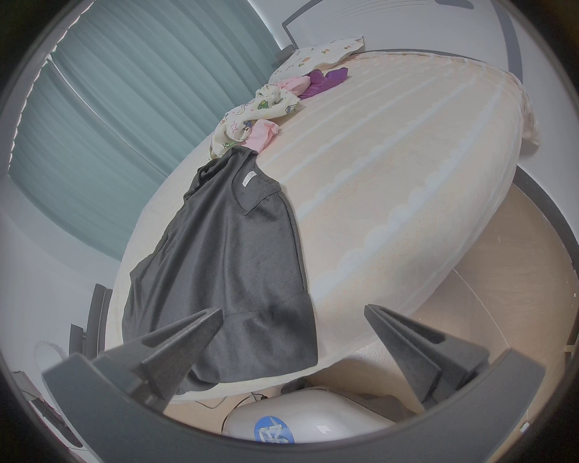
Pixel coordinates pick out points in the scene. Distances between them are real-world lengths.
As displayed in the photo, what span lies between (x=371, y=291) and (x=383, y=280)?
1.3 cm

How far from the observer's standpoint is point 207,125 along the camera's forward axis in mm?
1230

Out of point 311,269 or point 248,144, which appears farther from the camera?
point 248,144

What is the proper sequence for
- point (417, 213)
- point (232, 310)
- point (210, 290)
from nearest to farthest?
point (417, 213)
point (232, 310)
point (210, 290)

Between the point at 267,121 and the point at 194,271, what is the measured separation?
1.025 ft

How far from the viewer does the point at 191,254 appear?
0.773 ft

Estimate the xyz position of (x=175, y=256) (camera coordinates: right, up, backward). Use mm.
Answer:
(-211, -45, -248)

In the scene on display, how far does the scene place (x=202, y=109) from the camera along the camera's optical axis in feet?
3.623

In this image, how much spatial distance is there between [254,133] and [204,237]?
0.853 ft

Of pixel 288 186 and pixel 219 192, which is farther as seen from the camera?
pixel 219 192

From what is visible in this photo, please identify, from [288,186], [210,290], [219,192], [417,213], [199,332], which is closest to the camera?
[199,332]

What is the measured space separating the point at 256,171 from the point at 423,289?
28.9 cm

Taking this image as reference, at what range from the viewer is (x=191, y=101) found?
100.5 centimetres

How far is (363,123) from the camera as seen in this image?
0.202 m

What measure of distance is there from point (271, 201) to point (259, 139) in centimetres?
21.4

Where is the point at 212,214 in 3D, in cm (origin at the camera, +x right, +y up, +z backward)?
(-12.0, 2.8, -22.9)

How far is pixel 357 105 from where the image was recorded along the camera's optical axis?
24.1cm

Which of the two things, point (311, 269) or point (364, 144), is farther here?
point (364, 144)

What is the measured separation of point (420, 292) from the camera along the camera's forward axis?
0.110m

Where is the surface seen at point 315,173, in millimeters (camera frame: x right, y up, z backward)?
(34, 76, -193)

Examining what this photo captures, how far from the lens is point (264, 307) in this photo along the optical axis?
0.409 feet

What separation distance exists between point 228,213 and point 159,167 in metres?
1.732

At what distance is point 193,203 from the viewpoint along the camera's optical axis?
1.088 feet
